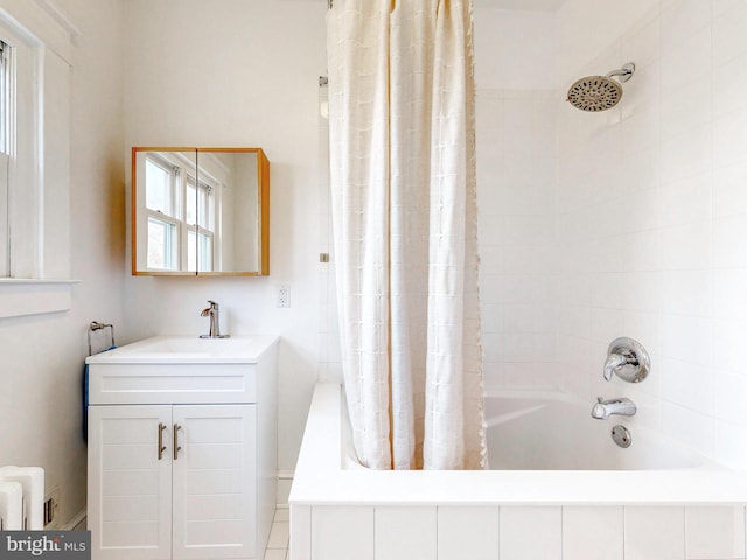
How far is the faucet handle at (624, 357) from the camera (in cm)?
147.7
